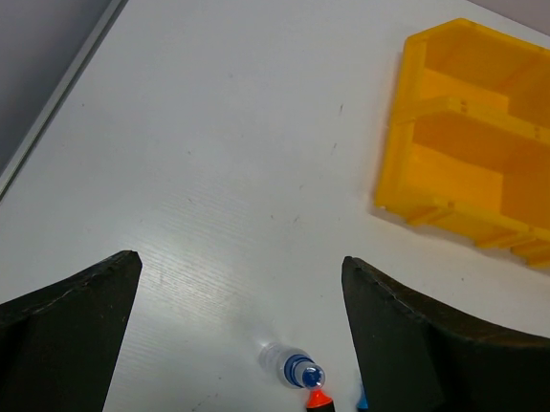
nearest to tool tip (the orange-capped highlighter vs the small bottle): The small bottle
